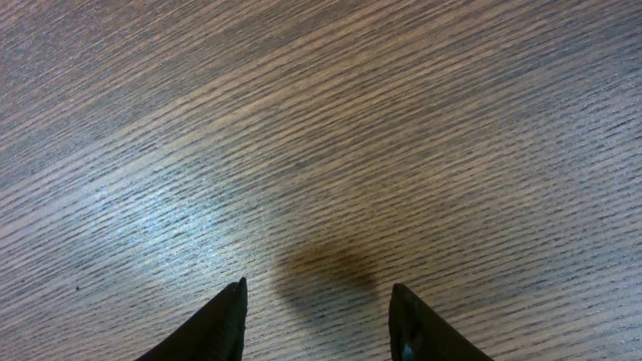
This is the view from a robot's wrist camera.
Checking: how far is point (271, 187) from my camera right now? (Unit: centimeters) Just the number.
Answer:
10.9
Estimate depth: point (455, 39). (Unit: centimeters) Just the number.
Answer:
9.8
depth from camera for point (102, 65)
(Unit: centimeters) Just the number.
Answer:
11.6
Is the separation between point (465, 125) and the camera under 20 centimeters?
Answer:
yes
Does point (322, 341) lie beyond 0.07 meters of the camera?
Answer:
yes
